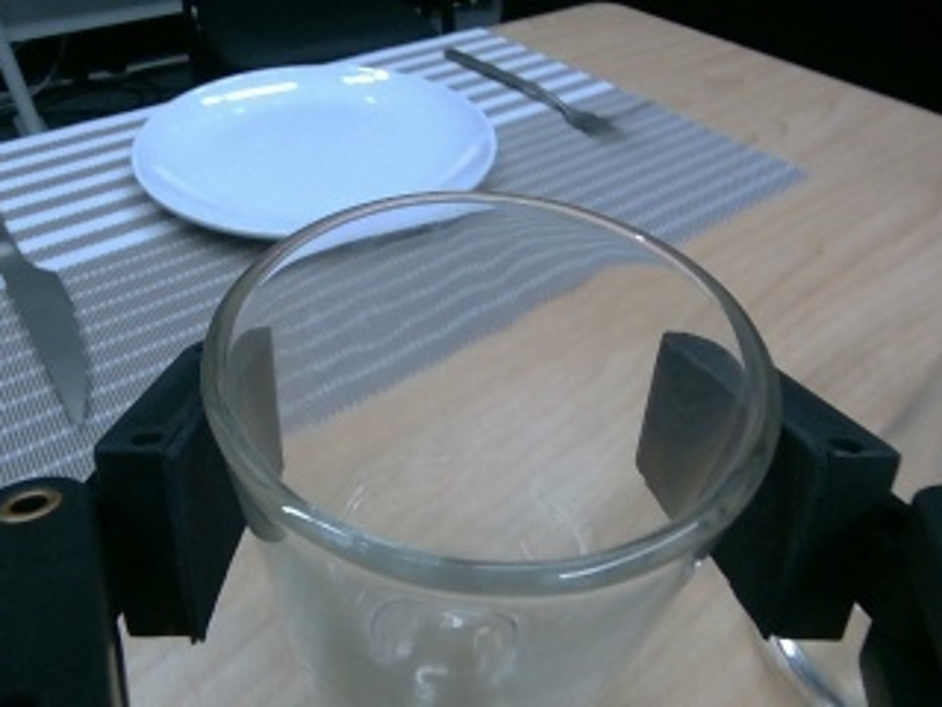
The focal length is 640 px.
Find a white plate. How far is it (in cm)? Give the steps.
Location: (292, 142)
Opposite edges: (141, 187), (469, 101)
Size in the image = √((469 − 141)² + (187 − 101)²) = 339 px
Physical size ≈ 20.1 cm
Distance = focal length × physical size / size in the image = 640 × 20.1 / 339 = 37.9 cm
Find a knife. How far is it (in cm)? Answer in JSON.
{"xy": [33, 284], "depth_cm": 28.8}
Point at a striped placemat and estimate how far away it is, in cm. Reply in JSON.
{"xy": [148, 269], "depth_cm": 30.2}
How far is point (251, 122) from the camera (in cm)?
39.3
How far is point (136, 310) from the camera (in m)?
0.28
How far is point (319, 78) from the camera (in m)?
0.42
